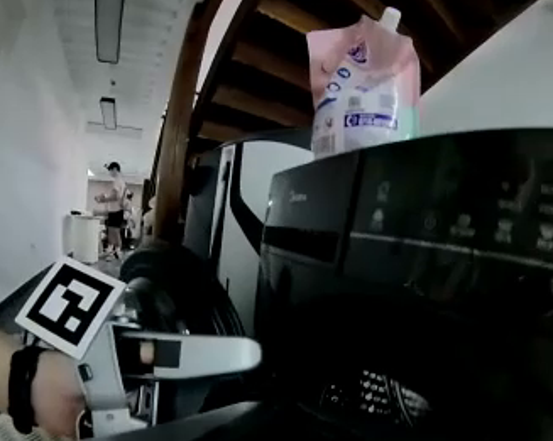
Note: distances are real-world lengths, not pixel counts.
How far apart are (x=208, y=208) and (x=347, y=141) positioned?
2.129 ft

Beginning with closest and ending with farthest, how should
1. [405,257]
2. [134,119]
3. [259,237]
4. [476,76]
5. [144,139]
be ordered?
[405,257], [259,237], [476,76], [134,119], [144,139]

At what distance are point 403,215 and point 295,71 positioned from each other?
154.2 centimetres

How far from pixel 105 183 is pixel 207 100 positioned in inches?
194.23

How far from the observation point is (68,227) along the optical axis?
3.496m

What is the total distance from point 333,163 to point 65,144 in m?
4.165

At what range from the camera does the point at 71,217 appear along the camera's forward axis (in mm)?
3460

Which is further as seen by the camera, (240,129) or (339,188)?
(240,129)

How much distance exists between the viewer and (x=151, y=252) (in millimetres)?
483

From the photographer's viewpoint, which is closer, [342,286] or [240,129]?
[342,286]

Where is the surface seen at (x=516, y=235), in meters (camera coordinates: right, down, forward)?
(0.152, 0.001, 0.126)

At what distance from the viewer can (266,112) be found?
5.396ft

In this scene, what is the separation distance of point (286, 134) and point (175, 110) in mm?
1195

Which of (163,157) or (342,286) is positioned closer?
(342,286)

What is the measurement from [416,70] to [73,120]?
14.811ft

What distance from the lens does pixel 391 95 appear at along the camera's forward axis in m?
0.300

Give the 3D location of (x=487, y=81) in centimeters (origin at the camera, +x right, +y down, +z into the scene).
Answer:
(122.7, -90.0, 122.0)

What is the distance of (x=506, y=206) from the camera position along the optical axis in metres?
0.135

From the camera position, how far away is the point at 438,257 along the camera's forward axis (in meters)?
0.168

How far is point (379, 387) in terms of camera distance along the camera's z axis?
20.0 cm

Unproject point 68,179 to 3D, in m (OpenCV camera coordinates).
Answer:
(-3.175, -0.770, 3.381)

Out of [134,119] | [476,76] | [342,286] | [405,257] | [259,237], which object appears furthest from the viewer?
[134,119]

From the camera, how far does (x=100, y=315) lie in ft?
0.501
